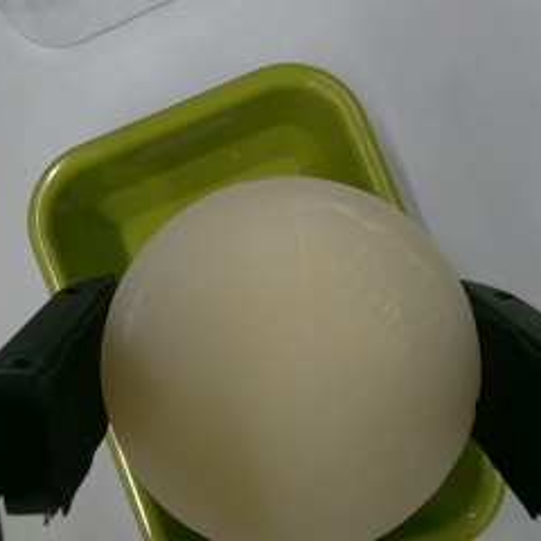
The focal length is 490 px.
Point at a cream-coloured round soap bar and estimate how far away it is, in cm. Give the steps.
Location: (289, 341)
Endpoints: (104, 359), (476, 359)
Apparent size = 476 - 104 = 372 px
Actual size ≈ 6.2 cm
Distance from the camera = focal length × actual size / apparent size = 490 × 6.2 / 372 = 8.2 cm
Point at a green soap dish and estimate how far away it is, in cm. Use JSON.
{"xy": [280, 122], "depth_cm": 14.0}
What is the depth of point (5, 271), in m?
0.167
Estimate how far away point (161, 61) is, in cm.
16.5
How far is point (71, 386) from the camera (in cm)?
7.2
